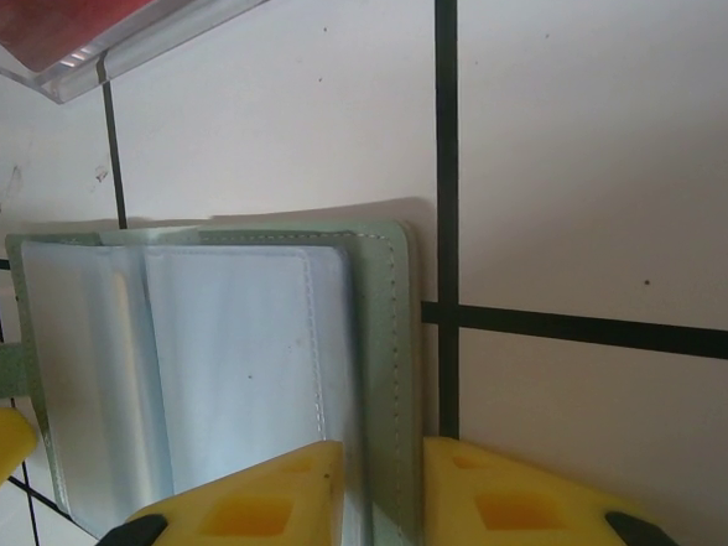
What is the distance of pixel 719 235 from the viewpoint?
6.1 cm

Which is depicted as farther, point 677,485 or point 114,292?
point 114,292

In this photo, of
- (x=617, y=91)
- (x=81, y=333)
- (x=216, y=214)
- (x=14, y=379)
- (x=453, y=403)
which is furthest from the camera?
(x=14, y=379)

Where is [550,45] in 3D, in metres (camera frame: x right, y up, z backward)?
(0.027, 0.032, -0.070)

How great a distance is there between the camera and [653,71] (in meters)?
0.06

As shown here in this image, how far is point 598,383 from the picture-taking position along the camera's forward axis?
0.237ft

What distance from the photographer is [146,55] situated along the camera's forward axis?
11.8 centimetres

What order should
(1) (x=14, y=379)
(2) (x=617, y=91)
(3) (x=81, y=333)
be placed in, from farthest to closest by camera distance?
(1) (x=14, y=379), (3) (x=81, y=333), (2) (x=617, y=91)

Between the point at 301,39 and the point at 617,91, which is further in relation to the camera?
the point at 301,39

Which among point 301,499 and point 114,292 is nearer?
point 301,499

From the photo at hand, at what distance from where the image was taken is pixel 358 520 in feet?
0.31

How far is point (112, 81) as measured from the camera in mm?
130

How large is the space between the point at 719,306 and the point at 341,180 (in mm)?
63

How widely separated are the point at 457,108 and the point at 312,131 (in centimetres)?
3.0

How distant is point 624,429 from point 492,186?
42mm

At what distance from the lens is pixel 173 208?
0.12 meters

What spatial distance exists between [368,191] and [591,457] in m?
0.06

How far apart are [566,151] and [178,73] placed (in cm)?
9.0

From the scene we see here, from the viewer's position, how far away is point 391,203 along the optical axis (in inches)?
3.46

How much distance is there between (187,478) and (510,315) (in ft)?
0.31

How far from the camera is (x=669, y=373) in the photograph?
0.07m

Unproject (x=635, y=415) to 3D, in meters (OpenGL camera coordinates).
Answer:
(0.040, -0.021, -0.070)

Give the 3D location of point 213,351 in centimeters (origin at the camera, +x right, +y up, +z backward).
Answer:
(-3.4, -1.8, -11.1)
